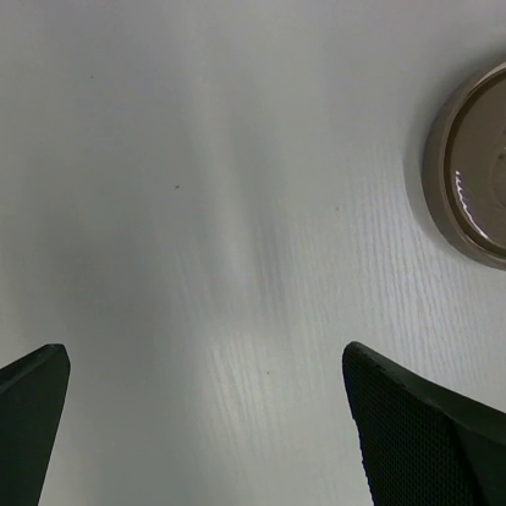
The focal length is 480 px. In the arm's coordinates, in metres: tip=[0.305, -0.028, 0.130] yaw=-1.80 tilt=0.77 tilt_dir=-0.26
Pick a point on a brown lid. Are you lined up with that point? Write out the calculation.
Brown lid: at (502, 165)
Going straight down, the gripper lands at: (197, 308)
Gap right in the image ≈ 0.160 m
Gap up in the image ≈ 0.074 m
Image right, in the arm's axes = (cos(yaw), sin(yaw)) = (cos(-1.80), sin(-1.80)) = (-0.227, -0.974)
Image up, in the arm's axes = (-sin(yaw), cos(yaw)) = (0.974, -0.227)
Move = gap right × image right + gap up × image up = 0.160 × (-0.227, -0.974) + 0.074 × (0.974, -0.227) = (0.036, -0.173) m
New position = tip + move = (0.305, -0.028) + (0.036, -0.173) = (0.341, -0.201) m
Distance to move = √(0.036² + (-0.173)²) = 0.177 m
Lined up (within 0.02 m)? 0.177 ≥ 0.02, so no
